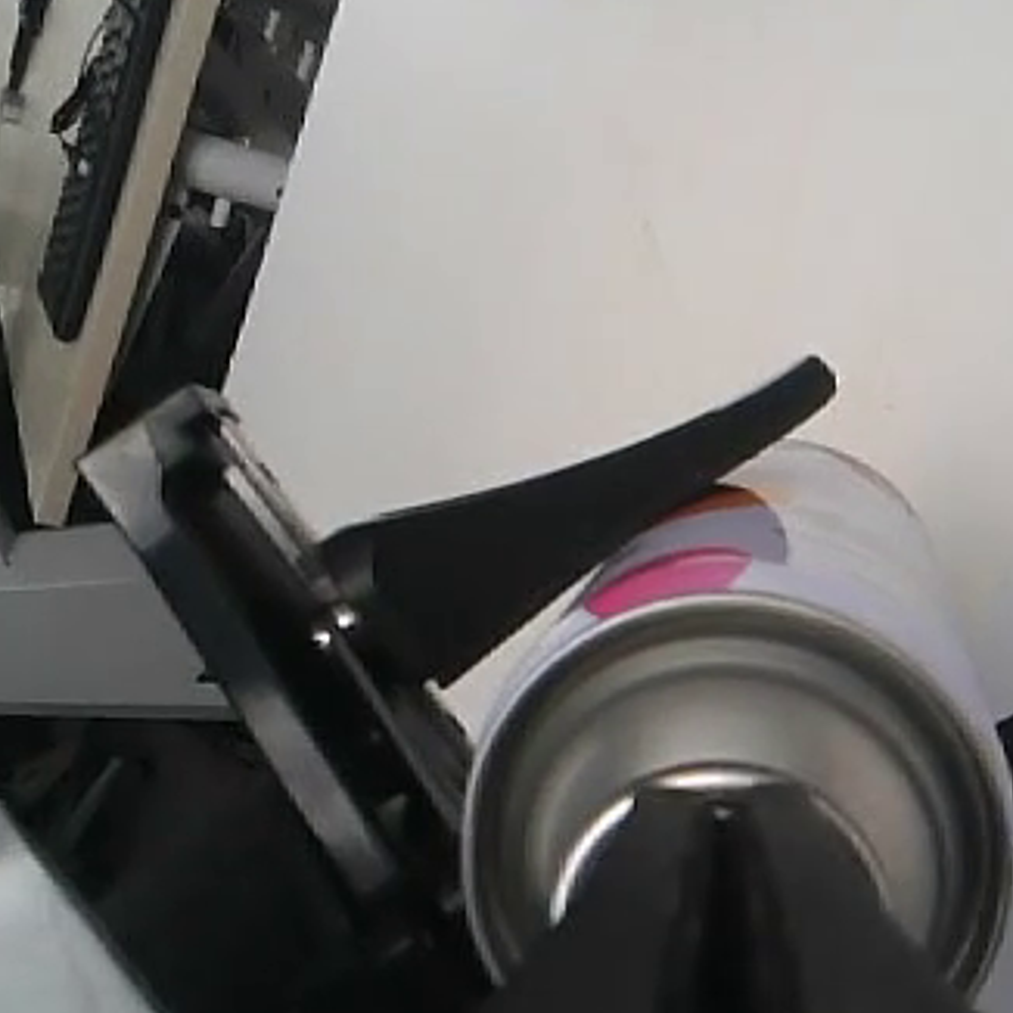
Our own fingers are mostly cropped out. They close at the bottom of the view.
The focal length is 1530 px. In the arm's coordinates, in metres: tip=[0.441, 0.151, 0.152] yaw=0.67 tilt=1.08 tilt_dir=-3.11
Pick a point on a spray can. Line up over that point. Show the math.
Spray can: pixel (781, 660)
Where the gripper would land: (1000, 971)
Offset right in the picture ≈ -0.007 m
Offset up in the picture ≈ 0.028 m
Picture right, in the arm's axes = (cos(yaw), sin(yaw)) = (cos(0.67), sin(0.67)) = (0.784, 0.621)
Picture up, in the arm's axes = (-sin(yaw), cos(yaw)) = (-0.621, 0.784)
Move = offset right × picture right + offset up × picture up = -0.007 × (0.784, 0.621) + 0.028 × (-0.621, 0.784) = (-0.023, 0.018) m
Goal = tip + move = (0.441, 0.151) + (-0.023, 0.018) = (0.418, 0.169) m
Distance to move = √((-0.023)² + 0.018²) = 0.029 m
Lined up already (within 0.02 m)? 0.029 ≥ 0.02, so no
